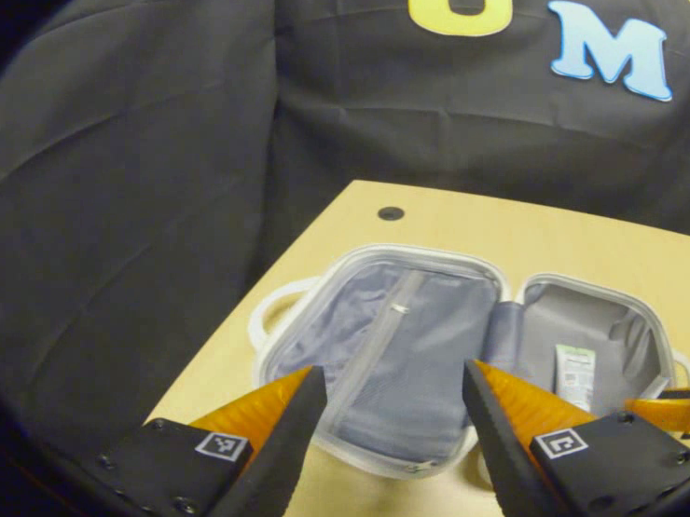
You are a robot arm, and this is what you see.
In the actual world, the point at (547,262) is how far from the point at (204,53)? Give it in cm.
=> 114.3
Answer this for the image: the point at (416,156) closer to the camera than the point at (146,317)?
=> No.
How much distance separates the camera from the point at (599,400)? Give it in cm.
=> 23.7
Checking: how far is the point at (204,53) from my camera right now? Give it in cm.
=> 64.6
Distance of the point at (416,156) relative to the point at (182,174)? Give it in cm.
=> 75.3
